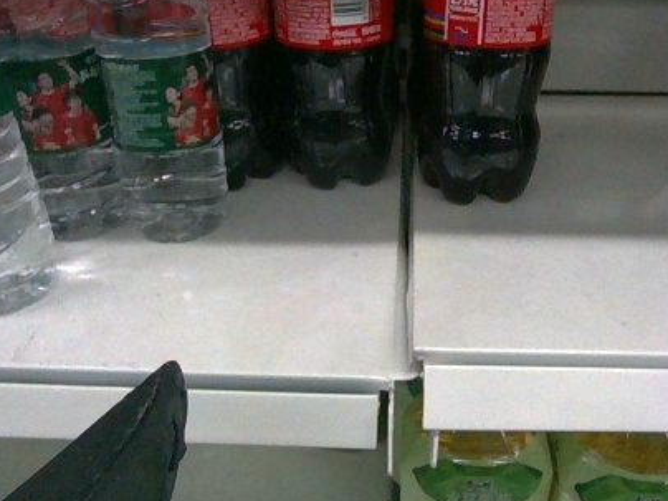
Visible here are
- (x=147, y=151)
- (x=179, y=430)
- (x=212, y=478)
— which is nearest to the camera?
(x=179, y=430)

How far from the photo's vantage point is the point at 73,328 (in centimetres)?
35.3

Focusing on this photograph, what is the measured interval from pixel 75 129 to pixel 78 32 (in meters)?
0.05

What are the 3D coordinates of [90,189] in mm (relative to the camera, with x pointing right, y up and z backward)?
(-145, 37, -410)

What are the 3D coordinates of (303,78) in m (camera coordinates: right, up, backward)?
(-0.019, 0.110, -0.427)

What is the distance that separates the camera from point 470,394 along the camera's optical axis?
0.30 meters

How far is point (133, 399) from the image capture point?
91mm

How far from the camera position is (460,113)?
0.40 metres

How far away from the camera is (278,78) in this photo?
0.44m

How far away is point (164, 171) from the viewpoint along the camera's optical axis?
15.47 inches

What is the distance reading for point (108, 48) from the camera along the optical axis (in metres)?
0.36

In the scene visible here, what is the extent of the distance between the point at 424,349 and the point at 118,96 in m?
0.21

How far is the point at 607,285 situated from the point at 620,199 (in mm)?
110

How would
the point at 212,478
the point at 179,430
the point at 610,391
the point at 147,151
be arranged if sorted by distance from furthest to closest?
the point at 212,478, the point at 147,151, the point at 610,391, the point at 179,430

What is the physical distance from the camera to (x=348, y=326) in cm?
34.6

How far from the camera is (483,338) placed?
31.0 centimetres

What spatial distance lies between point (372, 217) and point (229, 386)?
16.2 cm

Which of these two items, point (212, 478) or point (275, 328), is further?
point (212, 478)

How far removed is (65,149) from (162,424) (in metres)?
0.33

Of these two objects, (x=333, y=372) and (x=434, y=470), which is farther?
(x=434, y=470)

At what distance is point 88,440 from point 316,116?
37.6cm

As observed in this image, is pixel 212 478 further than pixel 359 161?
Yes

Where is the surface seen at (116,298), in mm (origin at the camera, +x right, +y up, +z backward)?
(-118, -26, -374)
